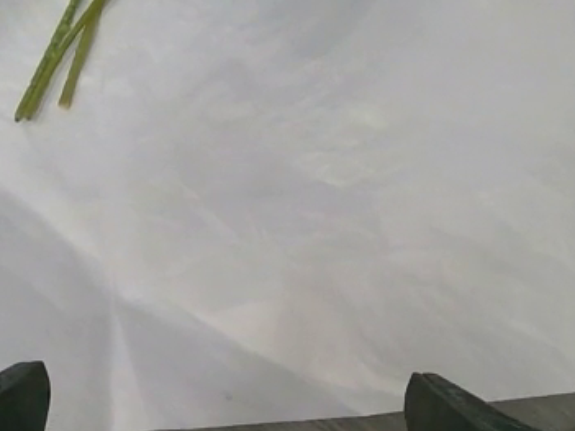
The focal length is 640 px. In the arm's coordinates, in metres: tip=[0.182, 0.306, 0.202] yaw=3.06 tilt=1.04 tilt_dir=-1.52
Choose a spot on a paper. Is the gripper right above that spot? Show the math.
Paper: pixel (321, 181)
Where the gripper would land: (309, 399)
Error right in the picture ≈ 0.009 m
Error up in the picture ≈ 0.114 m
Picture right, in the arm's axes = (cos(yaw), sin(yaw)) = (cos(3.06), sin(3.06)) = (-0.997, 0.082)
Picture up, in the arm's axes = (-sin(yaw), cos(yaw)) = (-0.082, -0.997)
Move = error right × picture right + error up × picture up = 0.009 × (-0.997, 0.082) + 0.114 × (-0.082, -0.997) = (-0.018, -0.113) m
Goal = tip + move = (0.182, 0.306) + (-0.018, -0.113) = (0.164, 0.193) m
Distance to move = √((-0.018)² + (-0.113)²) = 0.114 m
Lined up (within 0.02 m)? 0.114 ≥ 0.02, so no
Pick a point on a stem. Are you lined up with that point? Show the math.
Stem: pixel (41, 81)
Where the gripper would land: (309, 399)
Error right in the picture ≈ -0.153 m
Error up in the picture ≈ 0.184 m
Picture right, in the arm's axes = (cos(yaw), sin(yaw)) = (cos(3.06), sin(3.06)) = (-0.997, 0.082)
Picture up, in the arm's axes = (-sin(yaw), cos(yaw)) = (-0.082, -0.997)
Move = error right × picture right + error up × picture up = -0.153 × (-0.997, 0.082) + 0.184 × (-0.082, -0.997) = (0.137, -0.196) m
Goal = tip + move = (0.182, 0.306) + (0.137, -0.196) = (0.319, 0.110) m
Distance to move = √(0.137² + (-0.196)²) = 0.239 m
Lined up (within 0.02 m)? 0.239 ≥ 0.02, so no
